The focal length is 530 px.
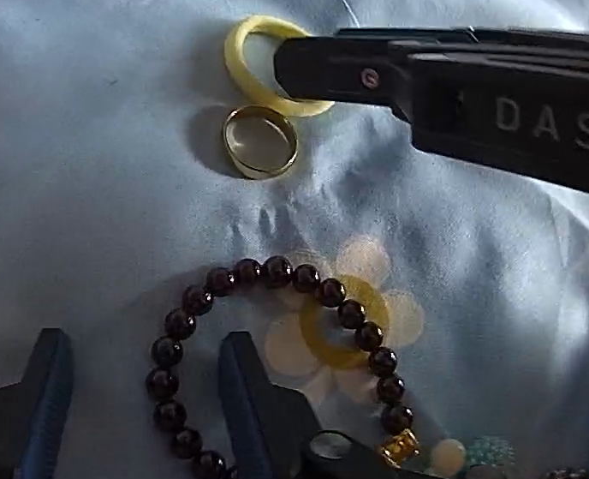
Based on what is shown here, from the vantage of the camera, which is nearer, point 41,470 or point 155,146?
point 41,470

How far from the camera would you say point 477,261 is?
15.8 centimetres

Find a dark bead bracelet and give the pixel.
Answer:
[272, 350]

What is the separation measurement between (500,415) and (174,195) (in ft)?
0.365

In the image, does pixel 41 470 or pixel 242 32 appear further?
pixel 242 32

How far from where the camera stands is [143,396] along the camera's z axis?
4.52 inches

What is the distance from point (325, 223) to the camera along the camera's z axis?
0.150 m

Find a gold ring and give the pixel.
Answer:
(258,141)

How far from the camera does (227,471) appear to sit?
0.369 ft

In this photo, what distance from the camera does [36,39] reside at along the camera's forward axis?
141mm

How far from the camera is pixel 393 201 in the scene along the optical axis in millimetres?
159

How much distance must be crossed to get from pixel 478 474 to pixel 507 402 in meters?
0.067

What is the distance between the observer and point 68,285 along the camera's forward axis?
0.119 meters

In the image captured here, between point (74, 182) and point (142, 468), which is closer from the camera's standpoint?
point (142, 468)

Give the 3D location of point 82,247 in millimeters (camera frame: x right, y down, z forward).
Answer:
(-52, 2, 124)

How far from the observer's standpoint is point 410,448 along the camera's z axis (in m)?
0.125

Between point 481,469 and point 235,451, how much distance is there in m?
0.047

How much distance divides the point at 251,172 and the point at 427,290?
61 mm

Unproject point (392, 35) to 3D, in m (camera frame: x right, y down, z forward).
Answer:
(0.033, -0.061, 0.153)
